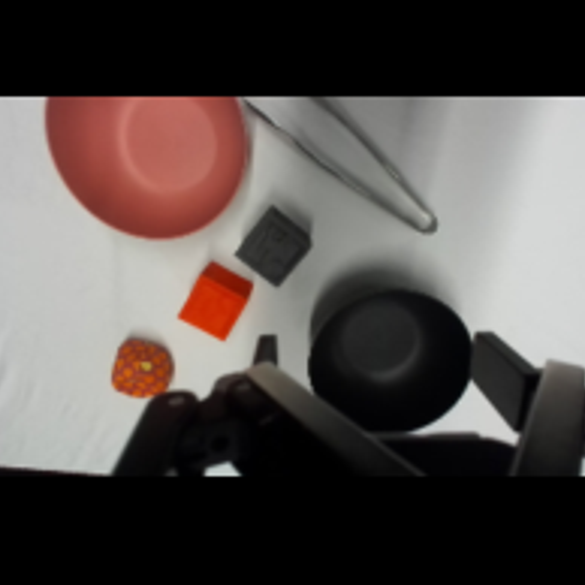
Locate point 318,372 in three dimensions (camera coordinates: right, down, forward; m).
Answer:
(0.029, 0.090, 0.411)

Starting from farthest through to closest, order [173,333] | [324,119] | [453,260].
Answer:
[173,333] > [453,260] > [324,119]

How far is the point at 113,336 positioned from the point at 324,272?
0.875 ft

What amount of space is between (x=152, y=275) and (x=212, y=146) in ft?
0.53

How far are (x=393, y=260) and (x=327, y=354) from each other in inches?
5.25

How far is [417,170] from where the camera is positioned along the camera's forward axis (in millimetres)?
378

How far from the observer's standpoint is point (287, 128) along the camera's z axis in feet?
1.20

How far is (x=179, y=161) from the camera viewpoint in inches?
14.78

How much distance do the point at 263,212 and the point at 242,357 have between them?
180mm

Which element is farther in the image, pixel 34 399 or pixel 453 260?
pixel 34 399

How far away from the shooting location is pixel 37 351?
0.46 m

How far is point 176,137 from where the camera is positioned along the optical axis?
0.37m

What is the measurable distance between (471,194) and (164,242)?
1.112 feet

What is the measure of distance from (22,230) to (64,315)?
104 mm

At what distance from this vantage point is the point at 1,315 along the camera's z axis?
0.44 m

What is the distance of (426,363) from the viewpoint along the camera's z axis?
0.44m

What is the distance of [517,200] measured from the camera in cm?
38.6

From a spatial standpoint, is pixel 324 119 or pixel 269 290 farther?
pixel 269 290

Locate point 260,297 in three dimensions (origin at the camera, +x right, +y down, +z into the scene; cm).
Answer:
(-3.7, 0.5, 42.8)

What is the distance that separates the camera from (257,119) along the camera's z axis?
0.36m

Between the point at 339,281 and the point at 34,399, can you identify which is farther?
the point at 34,399

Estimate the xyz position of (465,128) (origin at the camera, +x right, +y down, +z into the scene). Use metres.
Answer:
(0.176, -0.167, 0.364)

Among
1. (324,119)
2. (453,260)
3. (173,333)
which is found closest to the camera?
(324,119)
